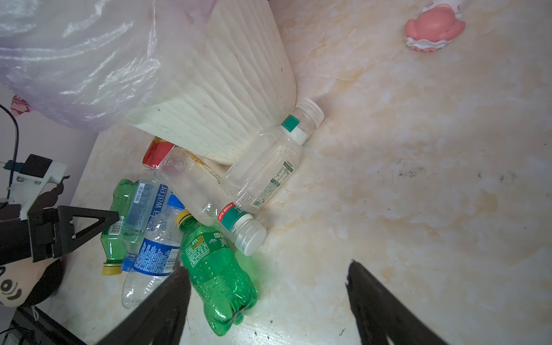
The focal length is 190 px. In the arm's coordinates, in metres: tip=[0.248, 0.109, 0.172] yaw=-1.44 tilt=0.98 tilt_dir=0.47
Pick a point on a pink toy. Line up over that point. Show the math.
Pink toy: at (430, 31)
Spot straight below the gripper: (332, 269)
Offset right in the picture: about 0.158 m
Offset up in the picture: about 0.249 m
Picture right, in the arm's axes = (cos(yaw), sin(yaw)) = (cos(-1.44), sin(-1.44)) = (0.130, -0.991)
Picture up, in the arm's axes = (-sin(yaw), cos(yaw)) = (0.991, 0.130)
Move = offset right * picture right + offset up * picture up = 0.158 * (0.130, -0.991) + 0.249 * (0.991, 0.130) = (0.267, -0.124) m
Target = tip + move = (0.248, 0.109) + (0.267, -0.124) = (0.515, -0.015) m
Length of the move = sqrt(0.267^2 + (-0.124)^2) = 0.294 m
Lined up before moving (within 0.02 m)? 0.294 >= 0.02, so no
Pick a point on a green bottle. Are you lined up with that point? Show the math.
Green bottle: at (125, 191)
Spot straight below the gripper: (332, 269)
Offset right in the picture: about -0.365 m
Offset up in the picture: about 0.123 m
Picture right, in the arm's axes = (cos(yaw), sin(yaw)) = (cos(-1.44), sin(-1.44)) = (0.130, -0.991)
Picture up, in the arm's axes = (-sin(yaw), cos(yaw)) = (0.991, 0.130)
Move = offset right * picture right + offset up * picture up = -0.365 * (0.130, -0.991) + 0.123 * (0.991, 0.130) = (0.074, 0.378) m
Target = tip + move = (0.248, 0.109) + (0.074, 0.378) = (0.322, 0.487) m
Length of the move = sqrt(0.074^2 + 0.378^2) = 0.385 m
Lined up (within 0.02 m)? 0.385 >= 0.02, so no
